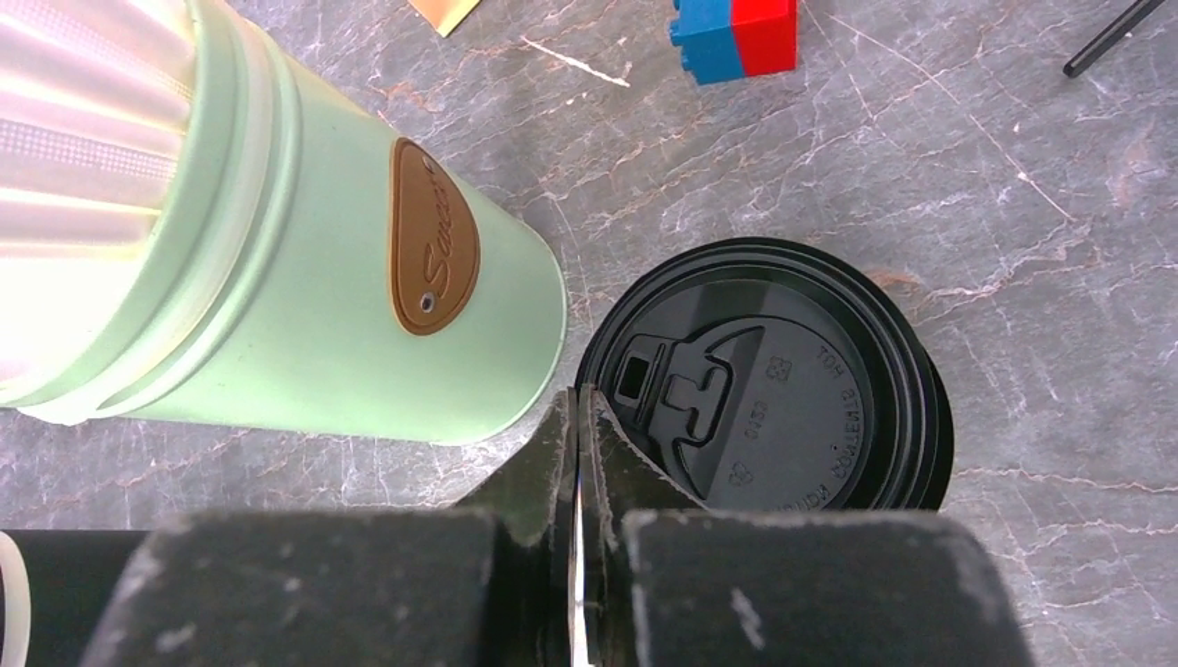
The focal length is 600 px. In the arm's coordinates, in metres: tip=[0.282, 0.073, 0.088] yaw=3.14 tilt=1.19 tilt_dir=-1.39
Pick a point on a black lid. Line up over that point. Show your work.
Black lid: at (759, 367)
Where the gripper would land: (670, 432)
Gap right in the picture ~ 0.040 m
Gap up in the picture ~ 0.011 m
Picture right, in the arm's axes = (cos(yaw), sin(yaw)) = (cos(3.14), sin(3.14)) = (-1.000, 0.002)
Picture up, in the arm's axes = (-sin(yaw), cos(yaw)) = (-0.002, -1.000)
Move = gap right * picture right + gap up * picture up = 0.040 * (-1.000, 0.002) + 0.011 * (-0.002, -1.000) = (-0.040, -0.011) m
Target = tip + move = (0.282, 0.073) + (-0.040, -0.011) = (0.242, 0.062) m
Length of the move = sqrt((-0.040)**2 + (-0.011)**2) = 0.041 m
Lined up to begin with (within 0.02 m)? 0.041 >= 0.02, so no
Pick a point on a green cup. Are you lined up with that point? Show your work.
Green cup: at (341, 306)
Where the gripper would land: (670, 432)
Gap right in the picture ~ -0.048 m
Gap up in the picture ~ 0.022 m
Picture right, in the arm's axes = (cos(yaw), sin(yaw)) = (cos(3.14), sin(3.14)) = (-1.000, 0.002)
Picture up, in the arm's axes = (-sin(yaw), cos(yaw)) = (-0.002, -1.000)
Move = gap right * picture right + gap up * picture up = -0.048 * (-1.000, 0.002) + 0.022 * (-0.002, -1.000) = (0.048, -0.022) m
Target = tip + move = (0.282, 0.073) + (0.048, -0.022) = (0.330, 0.051) m
Length of the move = sqrt(0.048**2 + (-0.022)**2) = 0.053 m
Lined up (within 0.02 m)? 0.053 >= 0.02, so no
